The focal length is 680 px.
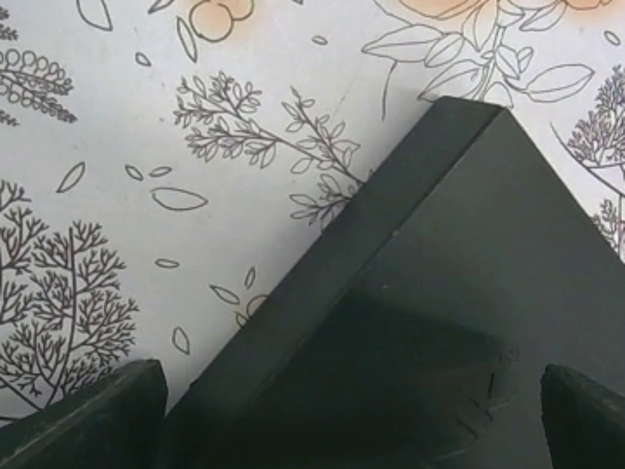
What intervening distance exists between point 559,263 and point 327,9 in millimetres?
75

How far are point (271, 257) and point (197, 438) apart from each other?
43mm

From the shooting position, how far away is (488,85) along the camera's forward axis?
16.3 centimetres

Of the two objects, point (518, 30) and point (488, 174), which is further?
point (518, 30)

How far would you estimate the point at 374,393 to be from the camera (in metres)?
0.142

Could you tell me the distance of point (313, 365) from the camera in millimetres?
136

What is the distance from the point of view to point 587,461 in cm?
11.4

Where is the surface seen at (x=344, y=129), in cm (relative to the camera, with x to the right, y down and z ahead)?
(0.7, -2.3, 15.3)

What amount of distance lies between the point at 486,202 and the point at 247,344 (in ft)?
0.195

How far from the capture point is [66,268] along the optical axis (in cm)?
14.0

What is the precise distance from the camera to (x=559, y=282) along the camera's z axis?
0.153 metres

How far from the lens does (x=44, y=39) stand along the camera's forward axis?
12.9 cm

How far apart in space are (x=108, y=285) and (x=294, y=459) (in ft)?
0.173

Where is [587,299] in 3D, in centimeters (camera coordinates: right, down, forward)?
(6.6, 1.5, 15.8)

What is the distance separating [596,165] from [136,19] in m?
0.121

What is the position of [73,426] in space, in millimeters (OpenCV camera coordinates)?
(-37, 30, 105)

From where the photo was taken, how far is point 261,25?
0.463ft

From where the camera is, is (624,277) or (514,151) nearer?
(514,151)

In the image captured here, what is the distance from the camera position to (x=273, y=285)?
15.6cm

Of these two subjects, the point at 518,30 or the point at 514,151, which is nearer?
the point at 514,151
